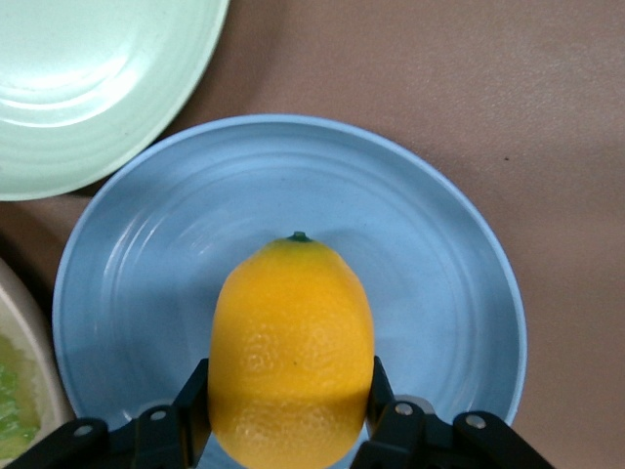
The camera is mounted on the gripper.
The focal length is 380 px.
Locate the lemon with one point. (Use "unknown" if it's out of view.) (293,321)
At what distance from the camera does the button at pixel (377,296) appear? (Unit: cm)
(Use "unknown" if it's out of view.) unknown
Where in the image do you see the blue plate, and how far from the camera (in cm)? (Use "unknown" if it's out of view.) (293,165), 15.1 cm
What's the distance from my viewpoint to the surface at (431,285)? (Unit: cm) 15.5
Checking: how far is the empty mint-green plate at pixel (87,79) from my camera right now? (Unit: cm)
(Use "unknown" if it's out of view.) 15.6
